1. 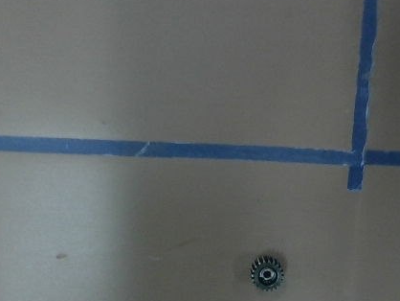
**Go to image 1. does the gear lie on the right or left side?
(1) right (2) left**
1

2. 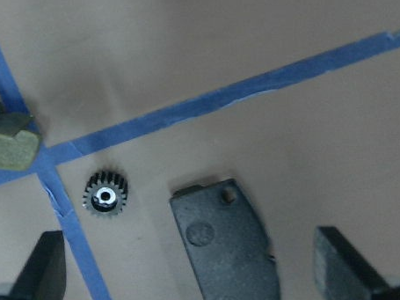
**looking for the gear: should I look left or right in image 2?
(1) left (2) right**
1

